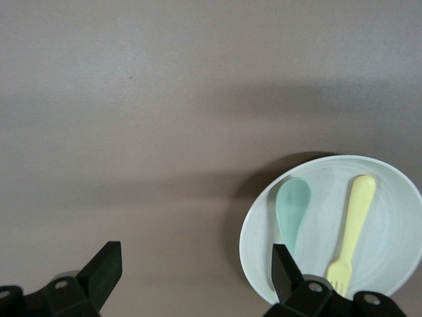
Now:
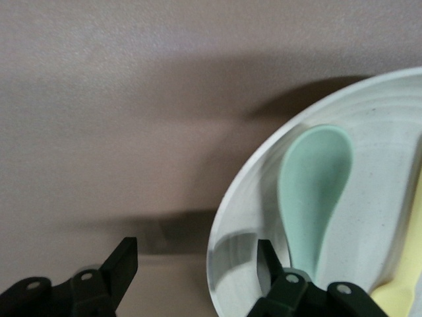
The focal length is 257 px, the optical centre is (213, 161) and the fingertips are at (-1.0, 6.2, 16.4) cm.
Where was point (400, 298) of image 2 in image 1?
[343, 269]
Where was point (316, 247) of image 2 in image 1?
[295, 237]
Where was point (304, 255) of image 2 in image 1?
[288, 239]
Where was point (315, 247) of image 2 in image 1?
[295, 236]
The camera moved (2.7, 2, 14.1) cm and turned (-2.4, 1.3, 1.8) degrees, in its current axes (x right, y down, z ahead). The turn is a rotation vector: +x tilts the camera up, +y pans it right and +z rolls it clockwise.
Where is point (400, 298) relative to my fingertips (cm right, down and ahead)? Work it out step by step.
Same point in image 1: (343, 269)
Lens distortion: small
Corrected for the turn = (343, 269) rotated by (2.4, -1.3, -1.8) degrees = (337, 252)
Disparity in x = 337 - 400 = -63 px
Pixels from centre = 337 - 213 = 124 px
Depth = (focal length * move right - pixels from centre * move ahead) / disparity = (257 * 2.7 - 124 * 14.1) / (-63) = (693.9 - 1748.4) / (-63) = -1054.5 / (-63) = 16.7 cm
Right of the camera ≈ 12.3 cm
Down from the camera ≈ 8.9 cm
From the fingertips = (right, down, depth) - fingertips = (12.3, 8.9, 16.7) - (-1.0, 6.2, 16.4) = (13.3, 2.7, 0.3) cm
Would the fingertips close on that exact spot? no
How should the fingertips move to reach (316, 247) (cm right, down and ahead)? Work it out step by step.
Same point in image 1: (295, 237)
Lens distortion: small
Corrected for the turn = (295, 237) rotated by (2.4, -1.3, -1.8) degrees = (290, 222)
Disparity in x = 290 - 316 = -26 px
Pixels from centre = 290 - 213 = 77 px
Depth = (focal length * move right - pixels from centre * move ahead) / disparity = (257 * 2.7 - 77 * 14.1) / (-26) = (693.9 - 1085.7) / (-26) = -391.8 / (-26) = 15.1 cm
Right of the camera ≈ 6.2 cm
Down from the camera ≈ 5.2 cm
From the fingertips = (right, down, depth) - fingertips = (6.2, 5.2, 15.1) - (-1.0, 6.2, 16.4) = (7.2, -1.0, -1.3) cm
Would the fingertips close on that exact spot? no
